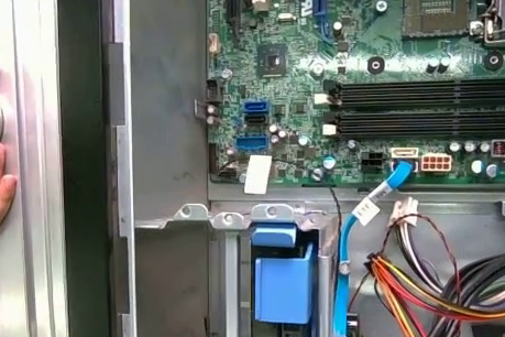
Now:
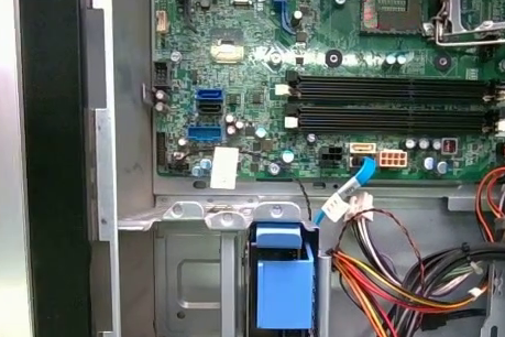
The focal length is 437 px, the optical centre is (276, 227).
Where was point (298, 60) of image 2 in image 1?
[340, 69]
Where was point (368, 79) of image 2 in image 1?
[410, 84]
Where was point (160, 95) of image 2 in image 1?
[210, 109]
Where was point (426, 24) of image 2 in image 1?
[474, 23]
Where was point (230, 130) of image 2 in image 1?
[273, 139]
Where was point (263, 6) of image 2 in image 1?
[306, 20]
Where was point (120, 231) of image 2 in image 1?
[138, 229]
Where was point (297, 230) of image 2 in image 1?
[293, 230]
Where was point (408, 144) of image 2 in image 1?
[453, 148]
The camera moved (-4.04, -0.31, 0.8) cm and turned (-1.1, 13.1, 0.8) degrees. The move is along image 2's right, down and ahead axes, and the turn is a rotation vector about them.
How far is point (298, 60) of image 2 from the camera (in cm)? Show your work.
In image 1: (340, 69)
Lens distortion: small
Corrected for the turn = (340, 69) rotated by (1.1, -13.1, -0.8) degrees = (237, 60)
Parallax in x = 237 - 298 = -61 px
Pixels from centre = 237 - 276 = -39 px
Depth = (focal length * move right - pixels from centre * move ahead) / parallax = (437 * (-4.04) - (-39) * 0.8) / (-61) = (-1765.48 - (-31.2)) / (-61) = -1734.28 / (-61) = 28.4 cm
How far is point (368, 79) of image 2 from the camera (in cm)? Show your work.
In image 1: (410, 84)
Lens distortion: small
Corrected for the turn = (410, 84) rotated by (1.1, -13.1, -0.8) degrees = (305, 80)
Parallax in x = 305 - 368 = -63 px
Pixels from centre = 305 - 276 = 29 px
Depth = (focal length * move right - pixels from centre * move ahead) / parallax = (437 * (-4.04) - 29 * 0.8) / (-63) = (-1765.48 - 23.2) / (-63) = -1788.68 / (-63) = 28.4 cm
